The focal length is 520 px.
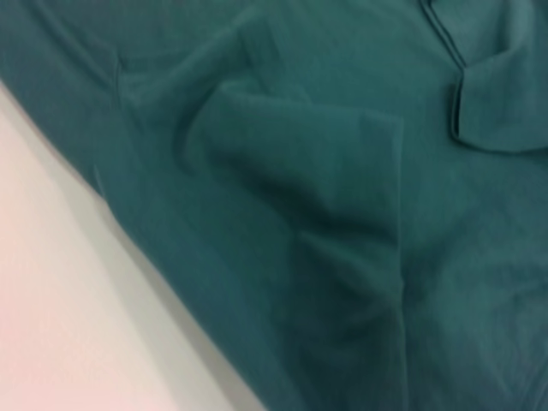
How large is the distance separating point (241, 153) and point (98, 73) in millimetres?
94

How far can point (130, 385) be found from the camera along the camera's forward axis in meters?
0.224

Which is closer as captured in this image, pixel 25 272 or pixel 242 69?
pixel 25 272

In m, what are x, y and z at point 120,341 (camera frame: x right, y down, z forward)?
(-0.065, 0.059, 0.233)

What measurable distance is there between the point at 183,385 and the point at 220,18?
0.710ft

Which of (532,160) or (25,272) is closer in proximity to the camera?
(25,272)

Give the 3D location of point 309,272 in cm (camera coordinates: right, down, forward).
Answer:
(2.1, 3.3, 26.6)

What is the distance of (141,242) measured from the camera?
256 millimetres

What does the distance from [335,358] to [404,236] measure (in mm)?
80

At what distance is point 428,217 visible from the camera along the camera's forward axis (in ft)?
0.980

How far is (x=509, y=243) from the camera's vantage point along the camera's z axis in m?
0.300

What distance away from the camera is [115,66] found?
0.296 m

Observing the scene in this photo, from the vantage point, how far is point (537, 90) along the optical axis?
0.372 meters

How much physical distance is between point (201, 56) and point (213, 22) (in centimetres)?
3.0

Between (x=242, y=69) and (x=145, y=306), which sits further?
(x=242, y=69)

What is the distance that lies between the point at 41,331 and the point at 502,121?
0.994 ft

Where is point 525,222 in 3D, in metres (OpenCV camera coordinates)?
(0.152, 0.008, 0.312)

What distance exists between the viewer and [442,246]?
29.1 cm

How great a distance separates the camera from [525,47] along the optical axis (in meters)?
0.390

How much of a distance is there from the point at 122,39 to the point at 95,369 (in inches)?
7.33

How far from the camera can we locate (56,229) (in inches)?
9.97
